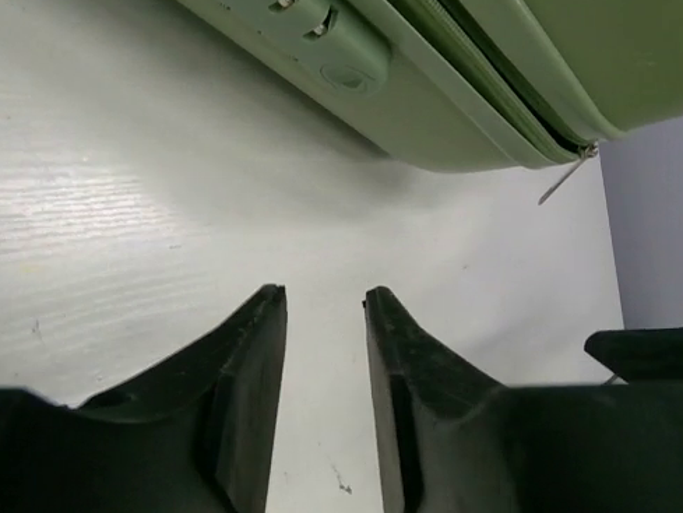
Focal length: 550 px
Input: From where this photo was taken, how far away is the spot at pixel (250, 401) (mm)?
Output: 95
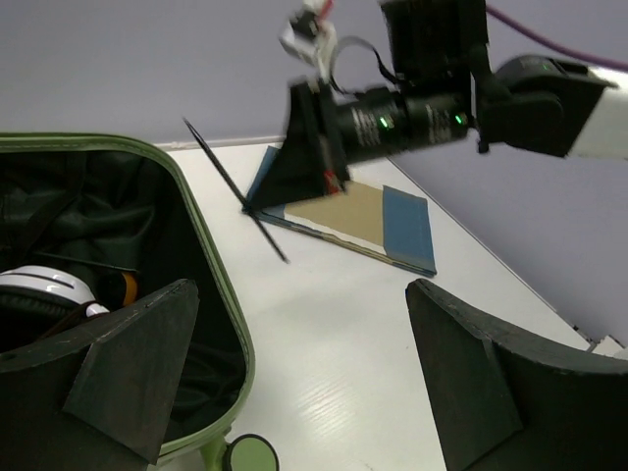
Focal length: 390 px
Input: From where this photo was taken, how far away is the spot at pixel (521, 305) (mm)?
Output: 735
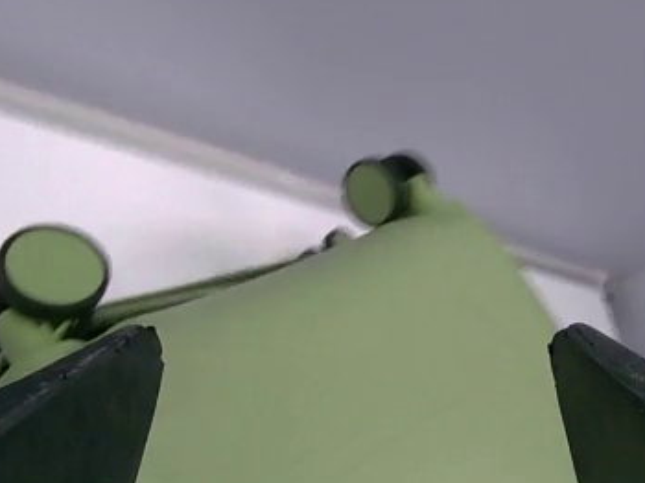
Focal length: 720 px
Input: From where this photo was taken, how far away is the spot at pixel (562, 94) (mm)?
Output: 684
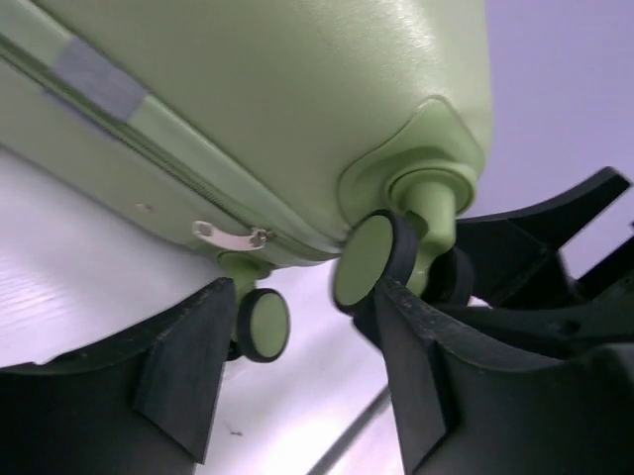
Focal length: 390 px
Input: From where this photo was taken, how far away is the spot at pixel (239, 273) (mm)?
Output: 266
